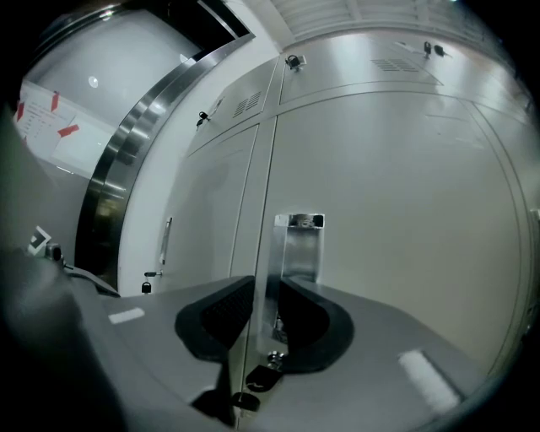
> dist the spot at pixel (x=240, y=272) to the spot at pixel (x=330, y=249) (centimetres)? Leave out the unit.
7.9
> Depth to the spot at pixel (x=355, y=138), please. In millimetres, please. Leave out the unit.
86
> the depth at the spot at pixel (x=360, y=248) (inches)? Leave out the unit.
2.6
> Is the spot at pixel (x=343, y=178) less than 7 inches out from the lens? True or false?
true
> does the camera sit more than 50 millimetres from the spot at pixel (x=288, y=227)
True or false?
true
